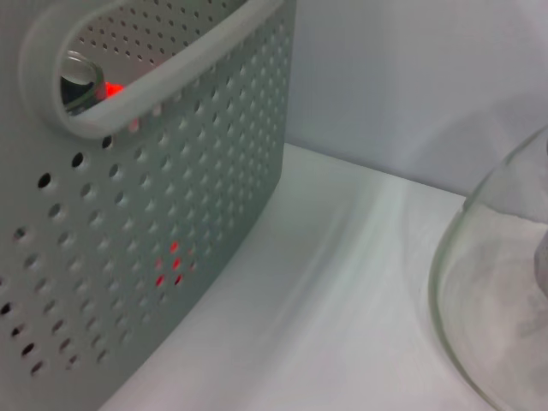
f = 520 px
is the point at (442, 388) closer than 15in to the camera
yes
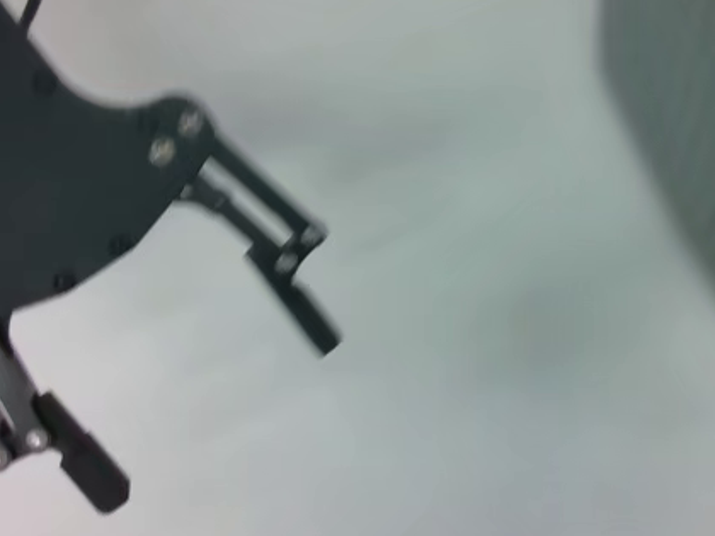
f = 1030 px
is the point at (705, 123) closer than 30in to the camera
yes
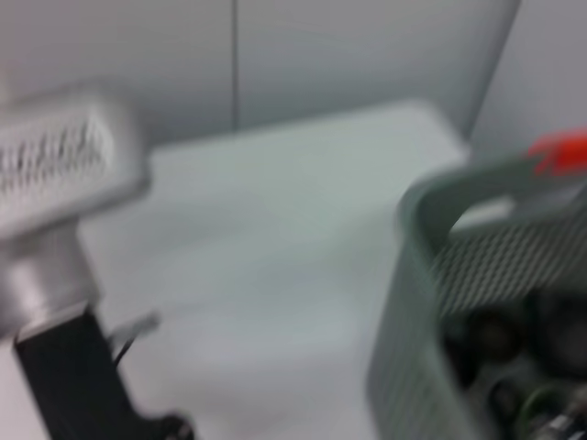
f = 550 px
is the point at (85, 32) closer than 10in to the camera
no
